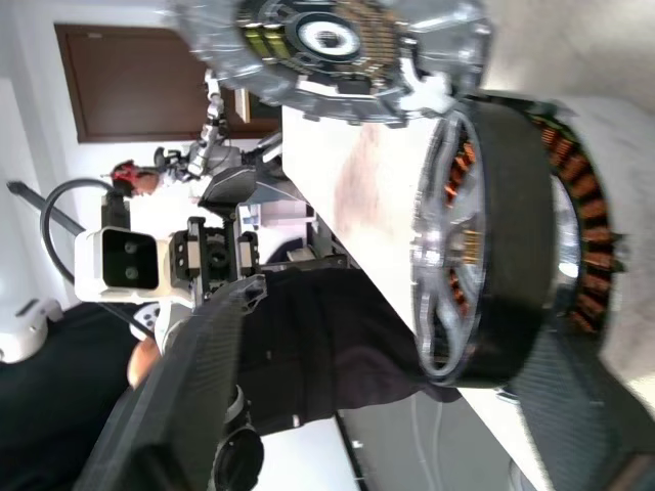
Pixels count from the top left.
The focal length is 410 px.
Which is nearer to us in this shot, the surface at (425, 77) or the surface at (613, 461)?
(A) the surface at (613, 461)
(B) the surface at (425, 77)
(A) the surface at (613, 461)
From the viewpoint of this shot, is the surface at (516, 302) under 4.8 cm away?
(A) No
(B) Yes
(A) No
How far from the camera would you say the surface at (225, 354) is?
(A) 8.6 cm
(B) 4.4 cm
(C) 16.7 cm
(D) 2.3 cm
(A) 8.6 cm
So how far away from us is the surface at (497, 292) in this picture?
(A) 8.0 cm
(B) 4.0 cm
(A) 8.0 cm
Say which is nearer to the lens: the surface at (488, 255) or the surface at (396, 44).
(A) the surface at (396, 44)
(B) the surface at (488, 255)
(B) the surface at (488, 255)
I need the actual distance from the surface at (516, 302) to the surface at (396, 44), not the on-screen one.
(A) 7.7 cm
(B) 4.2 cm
(A) 7.7 cm
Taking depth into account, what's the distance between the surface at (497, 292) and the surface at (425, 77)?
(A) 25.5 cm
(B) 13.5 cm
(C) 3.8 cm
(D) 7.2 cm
(D) 7.2 cm
